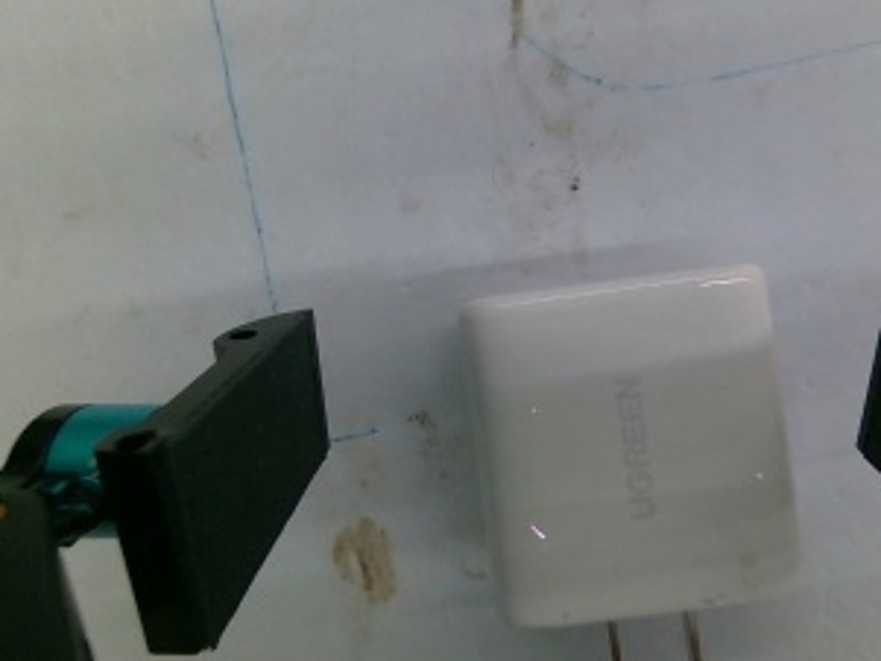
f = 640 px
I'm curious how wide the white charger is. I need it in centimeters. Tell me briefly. From the image, the width of the white charger is estimated at 4.5 centimetres.
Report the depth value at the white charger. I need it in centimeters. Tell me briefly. The white charger is at a depth of 9.3 centimetres.
